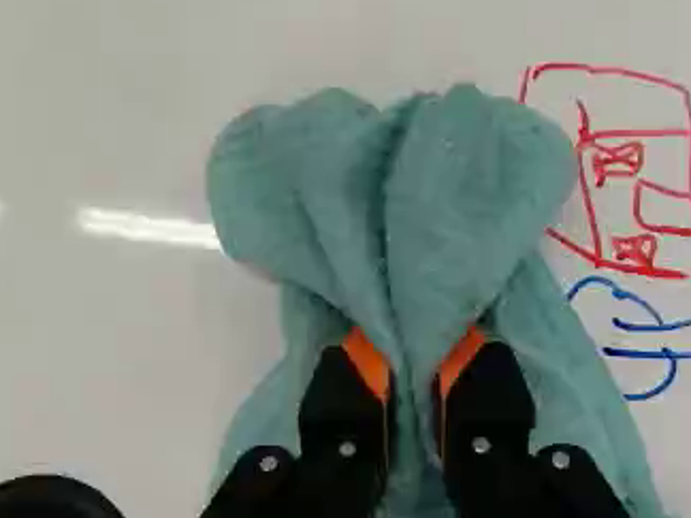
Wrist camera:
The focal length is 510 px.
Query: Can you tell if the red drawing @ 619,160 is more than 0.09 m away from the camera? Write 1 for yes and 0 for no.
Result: 1
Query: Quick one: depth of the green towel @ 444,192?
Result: 0.178 m
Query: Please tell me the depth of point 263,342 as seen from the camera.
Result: 0.221 m
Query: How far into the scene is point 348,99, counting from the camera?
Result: 0.217 m
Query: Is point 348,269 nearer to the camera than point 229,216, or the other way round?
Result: point 348,269
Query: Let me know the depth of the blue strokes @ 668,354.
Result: 0.198 m
